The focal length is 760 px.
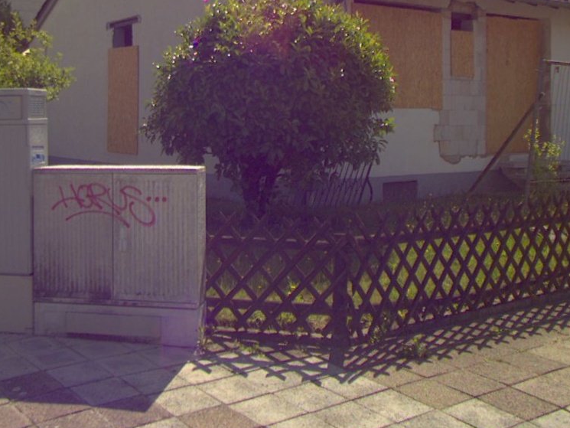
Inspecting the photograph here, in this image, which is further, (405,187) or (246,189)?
(405,187)

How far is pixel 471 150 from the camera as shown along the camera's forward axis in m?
13.7

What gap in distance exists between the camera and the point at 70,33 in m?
16.6

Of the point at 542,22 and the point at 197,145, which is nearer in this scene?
the point at 197,145

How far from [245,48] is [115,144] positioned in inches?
318

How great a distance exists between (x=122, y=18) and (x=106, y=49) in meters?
0.84

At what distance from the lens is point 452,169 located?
13351 millimetres

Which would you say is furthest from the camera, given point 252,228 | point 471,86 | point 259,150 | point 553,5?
point 553,5

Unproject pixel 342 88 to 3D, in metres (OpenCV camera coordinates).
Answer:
(0.59, -1.24, 7.89)

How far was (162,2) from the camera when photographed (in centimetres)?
1351

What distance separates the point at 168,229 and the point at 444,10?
7020 mm

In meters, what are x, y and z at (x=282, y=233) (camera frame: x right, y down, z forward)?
(-0.04, 0.20, 8.11)

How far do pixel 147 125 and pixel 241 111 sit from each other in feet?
4.97

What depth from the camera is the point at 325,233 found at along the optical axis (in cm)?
827

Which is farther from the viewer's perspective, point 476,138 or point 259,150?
point 476,138

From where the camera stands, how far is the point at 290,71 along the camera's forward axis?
777cm

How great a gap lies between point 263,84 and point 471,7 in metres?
7.18

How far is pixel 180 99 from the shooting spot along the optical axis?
798 centimetres

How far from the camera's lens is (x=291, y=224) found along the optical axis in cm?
917

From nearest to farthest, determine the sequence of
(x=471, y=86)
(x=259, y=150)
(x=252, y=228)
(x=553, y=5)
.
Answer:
(x=259, y=150) → (x=252, y=228) → (x=471, y=86) → (x=553, y=5)

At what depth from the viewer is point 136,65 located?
1434cm

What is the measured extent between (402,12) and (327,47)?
15.5 ft

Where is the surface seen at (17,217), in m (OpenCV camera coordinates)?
(-1.76, 0.04, 4.88)
